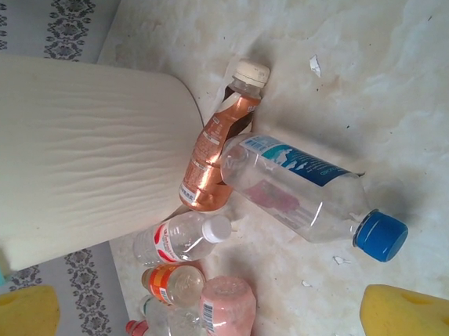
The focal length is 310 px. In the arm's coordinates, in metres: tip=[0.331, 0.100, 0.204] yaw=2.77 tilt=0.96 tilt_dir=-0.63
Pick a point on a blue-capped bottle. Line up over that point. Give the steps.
Blue-capped bottle: at (302, 193)
Where the gripper would land: (443, 195)
Gap right in the picture ≈ -0.072 m
Gap up in the picture ≈ -0.005 m
Picture right, in the arm's axes = (cos(yaw), sin(yaw)) = (cos(2.77), sin(2.77)) = (-0.932, 0.363)
Picture up, in the arm's axes = (-sin(yaw), cos(yaw)) = (-0.363, -0.932)
Move = gap right × picture right + gap up × picture up = -0.072 × (-0.932, 0.363) + (-0.005) × (-0.363, -0.932) = (0.069, -0.021) m
New position = tip + move = (0.331, 0.100) + (0.069, -0.021) = (0.400, 0.079) m
Distance to move = √(0.069² + (-0.021)²) = 0.072 m
Already lined up (within 0.02 m)? 0.072 ≥ 0.02, so no
